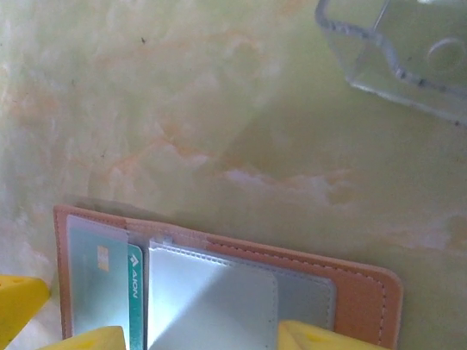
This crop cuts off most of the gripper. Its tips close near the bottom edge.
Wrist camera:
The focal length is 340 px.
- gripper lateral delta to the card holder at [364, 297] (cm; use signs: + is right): 4.4
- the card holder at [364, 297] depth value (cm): 9.0
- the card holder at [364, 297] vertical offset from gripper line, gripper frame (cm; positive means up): 1.2
